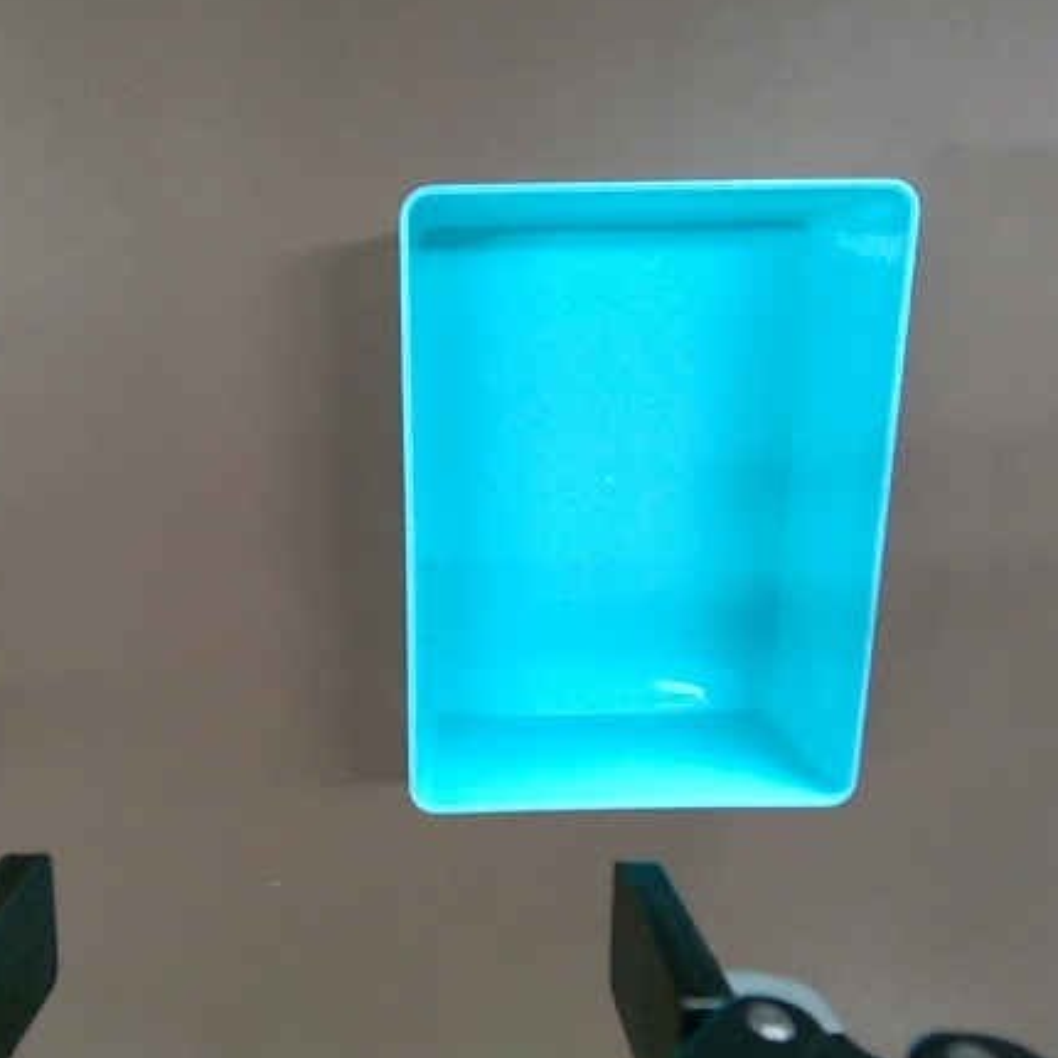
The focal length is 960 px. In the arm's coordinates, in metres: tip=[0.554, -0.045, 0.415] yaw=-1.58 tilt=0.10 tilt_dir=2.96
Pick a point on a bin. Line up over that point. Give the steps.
Bin: pixel (835, 508)
Where the gripper would land: (391, 485)
Error right in the image ≈ 0.236 m
Error up in the image ≈ -0.002 m
Image right, in the arm's axes = (cos(yaw), sin(yaw)) = (cos(-1.58), sin(-1.58)) = (-0.009, -1.000)
Image up, in the arm's axes = (-sin(yaw), cos(yaw)) = (1.000, -0.009)
Move = error right · image right + error up · image up = 0.236 · (-0.009, -1.000) + (-0.002) · (1.000, -0.009) = (-0.004, -0.236) m
Target = tip + move = (0.554, -0.045) + (-0.004, -0.236) = (0.550, -0.281) m
Length of the move = √((-0.004)² + (-0.236)²) = 0.236 m
Lined up to begin with (within 0.02 m)? 0.236 ≥ 0.02, so no
